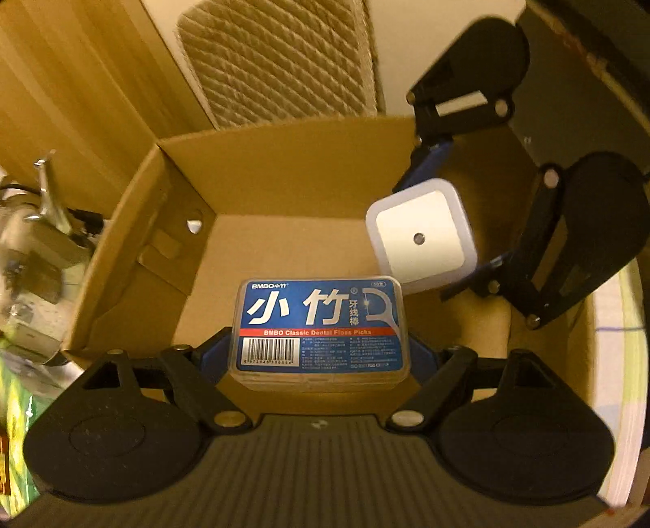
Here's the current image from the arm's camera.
**What's the distance to pixel <182, 40> from the camera position? A rough figure will do. Answer in a sentence.**
Its depth is about 49 cm.

**What depth does the camera see pixel <384, 30> at? A rough figure will do. Tell me briefly.**
Close to 48 cm.

**How big is the depth gap between pixel <151, 126> and pixel <128, 322>? A rough figure will do. Answer in a sentence.**
My estimate is 35 cm.

**closest to cam between pixel <483, 268> and pixel <142, 67>? Answer in a sentence.**
Pixel <483, 268> is nearer the lens.

